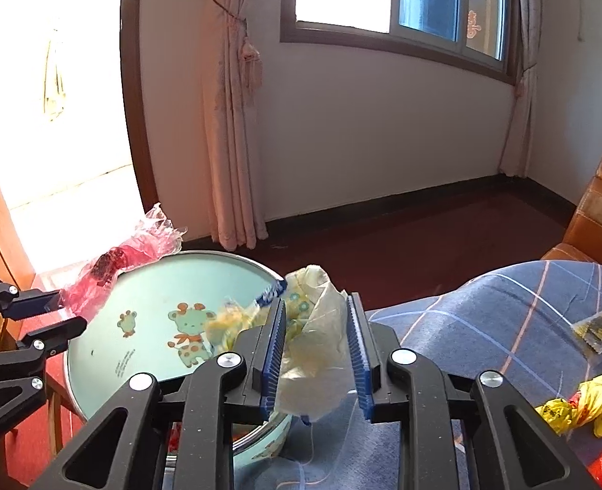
How far does the camera sit from the crumpled yellow-and-white plastic bag at pixel (312, 347)?
A) 54.1 cm
B) 11.4 cm
C) 32.2 cm
D) 19.2 cm
B)
At what distance from the camera does the blue checked bedsheet at pixel (483, 314) appear?
A) 21.2 cm
B) 68.7 cm
C) 38.2 cm
A)
Need depth of the spot at pixel (272, 132) from the camera.
A) 106.9 cm
B) 204.5 cm
C) 391.3 cm
A)
Depth to the spot at pixel (511, 92), please.
A) 227.6 cm
B) 71.1 cm
C) 154.4 cm
D) 104.8 cm
C)
The spot at pixel (508, 308) and the spot at pixel (183, 140): which one is nearer to the camera?
A) the spot at pixel (508, 308)
B) the spot at pixel (183, 140)
A)
From this vantage point, how far off is the spot at pixel (113, 137)?
A) 42.0 cm
B) 198.5 cm
C) 19.3 cm
D) 91.3 cm
B)
Which sits further from the lens, the spot at pixel (163, 11) or the spot at pixel (449, 86)?
A) the spot at pixel (449, 86)
B) the spot at pixel (163, 11)
A)
